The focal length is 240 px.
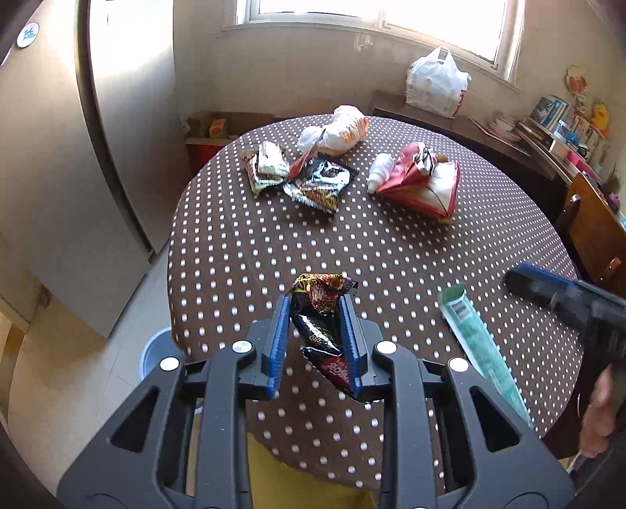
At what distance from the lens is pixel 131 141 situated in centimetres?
62.2

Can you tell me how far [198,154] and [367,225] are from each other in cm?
127.0

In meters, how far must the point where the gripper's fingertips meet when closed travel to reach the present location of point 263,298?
0.040

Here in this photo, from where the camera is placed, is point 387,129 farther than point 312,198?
Yes

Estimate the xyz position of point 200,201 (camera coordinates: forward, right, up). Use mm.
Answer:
(219, -112, 42)

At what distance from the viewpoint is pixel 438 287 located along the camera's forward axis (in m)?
0.172

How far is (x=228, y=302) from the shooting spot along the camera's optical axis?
5.87 inches

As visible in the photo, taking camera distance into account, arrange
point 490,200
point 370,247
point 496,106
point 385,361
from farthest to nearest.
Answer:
point 496,106 → point 490,200 → point 370,247 → point 385,361

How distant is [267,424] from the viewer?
10.1 centimetres

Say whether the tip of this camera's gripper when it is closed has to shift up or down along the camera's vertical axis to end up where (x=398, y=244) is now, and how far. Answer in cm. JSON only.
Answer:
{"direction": "up", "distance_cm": 3.3}

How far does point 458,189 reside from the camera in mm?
278

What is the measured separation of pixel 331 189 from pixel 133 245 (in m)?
0.917

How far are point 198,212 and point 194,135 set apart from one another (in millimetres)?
1188

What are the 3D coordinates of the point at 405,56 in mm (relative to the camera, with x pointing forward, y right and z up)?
(830, 436, 887)

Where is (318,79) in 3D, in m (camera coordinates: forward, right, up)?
(1.005, 0.021, 0.811)

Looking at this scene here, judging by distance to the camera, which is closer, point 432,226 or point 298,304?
point 298,304

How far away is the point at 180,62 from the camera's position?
3.073ft

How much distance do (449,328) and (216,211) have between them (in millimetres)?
217

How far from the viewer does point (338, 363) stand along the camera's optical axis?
0.100 metres

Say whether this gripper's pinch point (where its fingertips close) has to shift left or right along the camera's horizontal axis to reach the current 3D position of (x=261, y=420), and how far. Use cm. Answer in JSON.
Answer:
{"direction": "left", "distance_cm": 2.8}

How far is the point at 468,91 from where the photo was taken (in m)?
0.842

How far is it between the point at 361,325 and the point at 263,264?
0.099 metres

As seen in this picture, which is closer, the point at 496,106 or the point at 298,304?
the point at 298,304

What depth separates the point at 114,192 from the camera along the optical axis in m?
0.617

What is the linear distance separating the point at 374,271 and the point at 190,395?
0.487 ft

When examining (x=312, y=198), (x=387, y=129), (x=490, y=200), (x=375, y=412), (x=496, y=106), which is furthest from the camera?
(x=496, y=106)

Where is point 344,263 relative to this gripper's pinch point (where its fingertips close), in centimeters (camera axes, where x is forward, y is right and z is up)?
(5.0, 2.3, 2.0)
